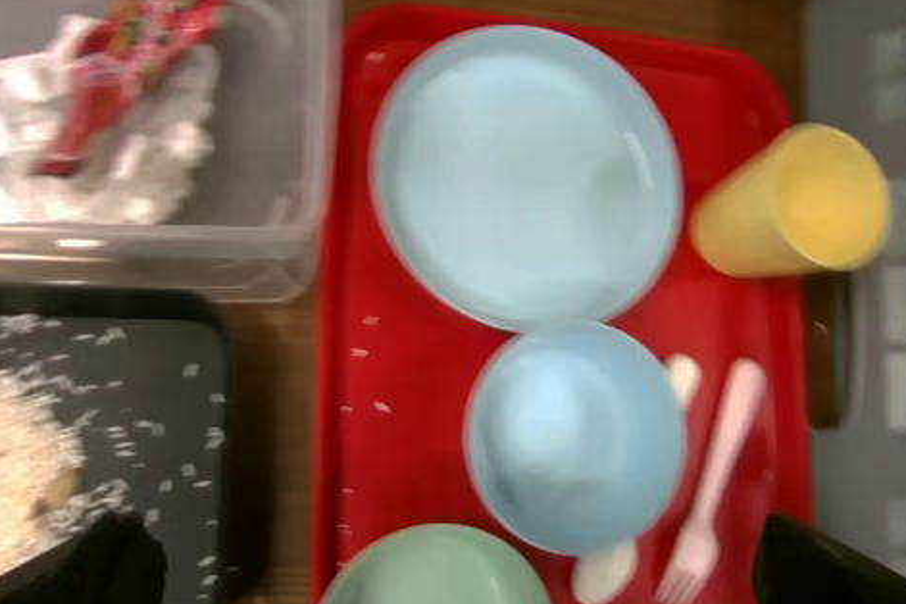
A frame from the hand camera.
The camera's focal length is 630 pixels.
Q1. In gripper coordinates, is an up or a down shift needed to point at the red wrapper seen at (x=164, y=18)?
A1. up

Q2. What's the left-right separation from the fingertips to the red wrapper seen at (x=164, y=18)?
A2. left by 15.3 cm

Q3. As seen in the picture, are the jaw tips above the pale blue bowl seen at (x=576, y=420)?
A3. no

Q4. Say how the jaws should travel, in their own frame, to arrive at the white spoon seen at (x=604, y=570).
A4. right by 8.3 cm, down by 21.0 cm and forward by 18.7 cm

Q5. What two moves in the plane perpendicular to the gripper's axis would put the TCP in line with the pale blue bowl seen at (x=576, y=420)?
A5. right by 6.8 cm and down by 13.8 cm

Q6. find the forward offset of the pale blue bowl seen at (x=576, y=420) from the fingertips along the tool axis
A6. 23.3 cm

